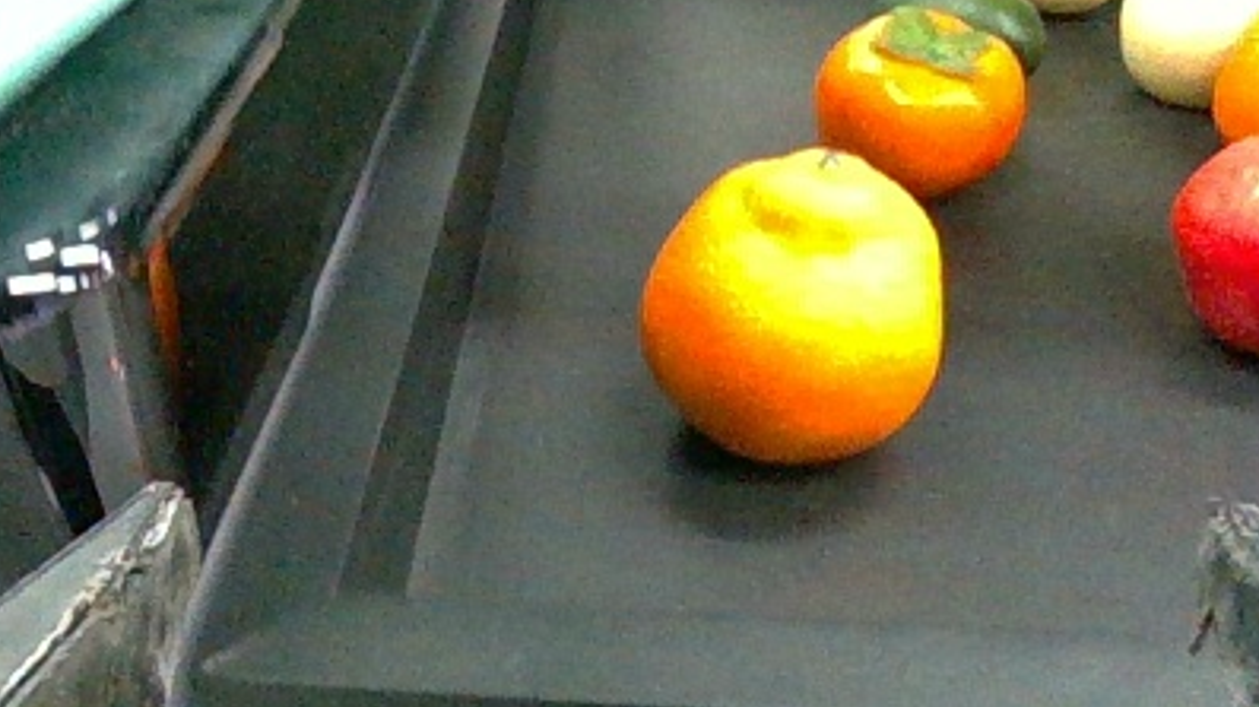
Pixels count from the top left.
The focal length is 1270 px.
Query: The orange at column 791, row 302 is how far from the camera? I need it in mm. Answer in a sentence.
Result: The distance from the camera to the orange at column 791, row 302 is 346 millimeters.
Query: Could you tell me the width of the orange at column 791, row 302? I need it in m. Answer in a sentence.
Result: To grasp the orange at column 791, row 302, the gripper must open about 0.086 meters.
